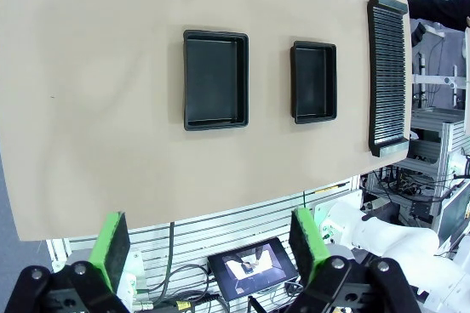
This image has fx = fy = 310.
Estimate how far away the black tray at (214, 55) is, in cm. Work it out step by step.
Physical size ~ 18.7 cm
Opposite edges: (215, 32), (215, 128)
Size in pixels = 128 - 32 = 96 px
Depth = focal length * physical size / size in pixels = 310 * 18.7 / 96 = 60.4 cm
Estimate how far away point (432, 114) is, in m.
1.840
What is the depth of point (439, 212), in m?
1.477
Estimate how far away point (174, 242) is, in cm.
78.4
